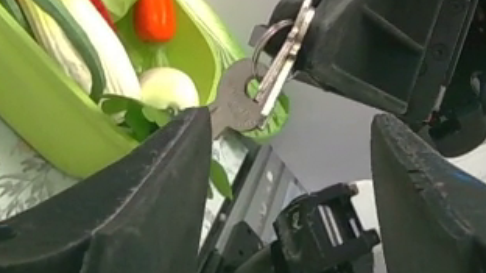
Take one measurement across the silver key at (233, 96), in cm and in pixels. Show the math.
Actual span ≈ 1.7 cm
Edge pixels: (227, 69), (241, 132)
Apparent span = √((241 - 227)² + (132 - 69)²) = 65 px
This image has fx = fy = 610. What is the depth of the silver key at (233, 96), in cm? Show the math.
Distance from the camera = focal length × actual span / apparent span = 610 × 1.7 / 65 = 16.0 cm
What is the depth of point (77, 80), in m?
0.439
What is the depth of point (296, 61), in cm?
15.7
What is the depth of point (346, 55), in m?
0.183
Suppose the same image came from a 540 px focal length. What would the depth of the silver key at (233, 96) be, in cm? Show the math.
Distance from the camera = focal length × actual span / apparent span = 540 × 1.7 / 65 = 14.1 cm
